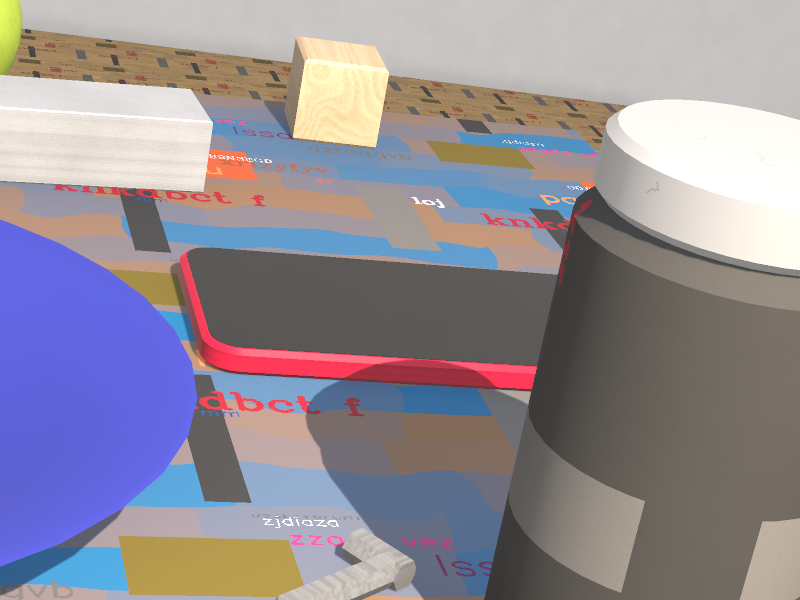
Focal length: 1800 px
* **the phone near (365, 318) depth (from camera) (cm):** 53.8
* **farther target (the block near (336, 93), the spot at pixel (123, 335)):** block near (336, 93)
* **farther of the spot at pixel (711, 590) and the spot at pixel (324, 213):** spot at pixel (324, 213)
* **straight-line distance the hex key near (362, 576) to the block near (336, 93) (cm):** 32.9
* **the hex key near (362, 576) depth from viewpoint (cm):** 40.6
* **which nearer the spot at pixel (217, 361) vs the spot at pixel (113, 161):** spot at pixel (217, 361)
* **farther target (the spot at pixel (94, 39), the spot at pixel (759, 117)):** spot at pixel (94, 39)
